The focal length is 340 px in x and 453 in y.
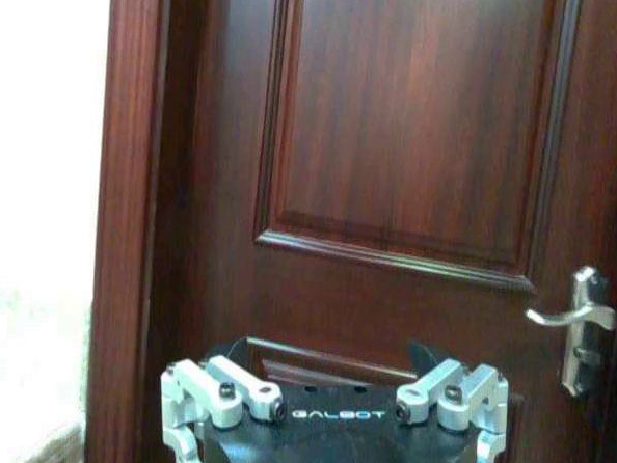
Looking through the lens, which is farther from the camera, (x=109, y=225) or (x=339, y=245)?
(x=339, y=245)

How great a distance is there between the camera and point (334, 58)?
1.721ft

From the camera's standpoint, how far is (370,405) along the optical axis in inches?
4.94

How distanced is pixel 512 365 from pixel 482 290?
0.10 meters

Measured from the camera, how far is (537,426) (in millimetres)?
499

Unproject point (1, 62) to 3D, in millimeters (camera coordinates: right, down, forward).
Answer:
(-444, -183, 493)

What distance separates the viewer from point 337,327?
530 millimetres

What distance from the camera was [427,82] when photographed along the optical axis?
0.51 meters

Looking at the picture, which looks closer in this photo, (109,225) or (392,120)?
(109,225)

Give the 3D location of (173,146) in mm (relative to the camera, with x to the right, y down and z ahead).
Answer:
(-194, -92, 491)

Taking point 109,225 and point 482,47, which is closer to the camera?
point 109,225

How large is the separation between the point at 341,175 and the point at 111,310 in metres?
0.36

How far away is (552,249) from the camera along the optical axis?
492 mm

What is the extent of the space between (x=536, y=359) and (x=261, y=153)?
0.48 metres

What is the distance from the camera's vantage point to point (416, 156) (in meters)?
0.51

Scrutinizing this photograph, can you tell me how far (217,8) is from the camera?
533 millimetres

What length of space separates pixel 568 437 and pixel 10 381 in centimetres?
80.9

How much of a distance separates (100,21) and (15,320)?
0.34 metres

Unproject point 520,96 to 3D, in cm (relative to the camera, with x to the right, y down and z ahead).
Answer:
(31.3, -15.0, 49.3)

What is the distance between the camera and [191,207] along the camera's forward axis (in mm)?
548

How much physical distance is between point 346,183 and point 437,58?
0.20m
